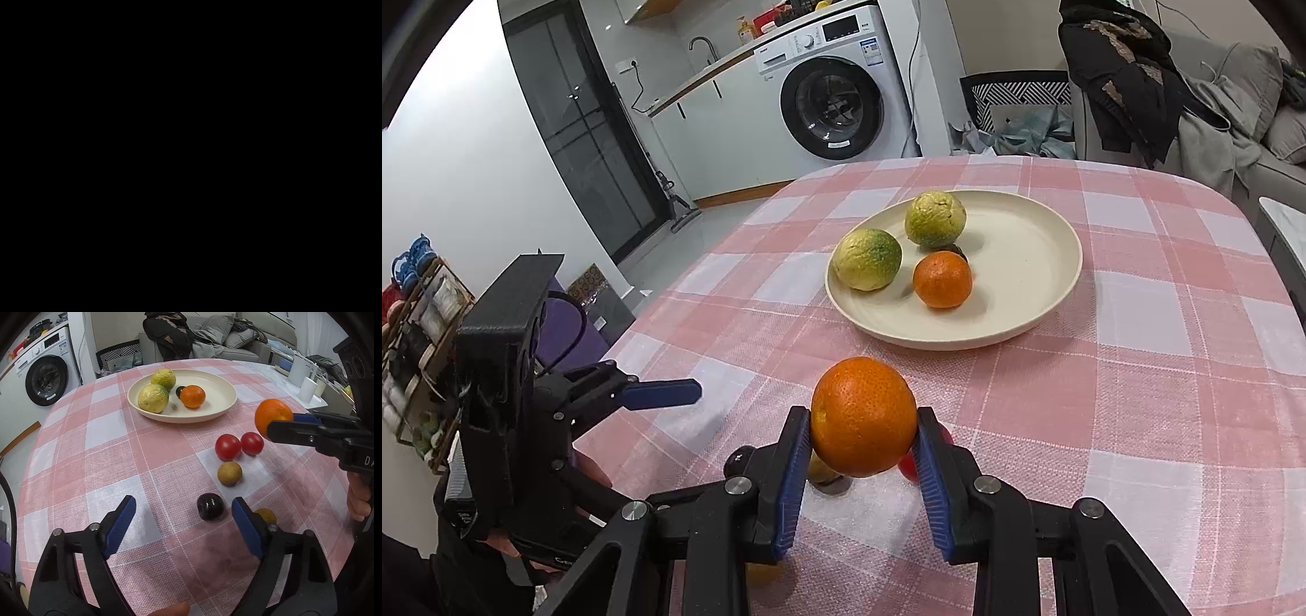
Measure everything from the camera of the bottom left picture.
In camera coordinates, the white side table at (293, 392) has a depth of 57cm.
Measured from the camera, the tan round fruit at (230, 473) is 14cm away.
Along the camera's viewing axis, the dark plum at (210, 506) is 12cm out.
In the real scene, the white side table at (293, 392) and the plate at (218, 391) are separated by 67cm, point to point.
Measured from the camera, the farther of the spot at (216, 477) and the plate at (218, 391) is the plate at (218, 391).
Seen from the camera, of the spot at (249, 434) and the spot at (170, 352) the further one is the spot at (170, 352).
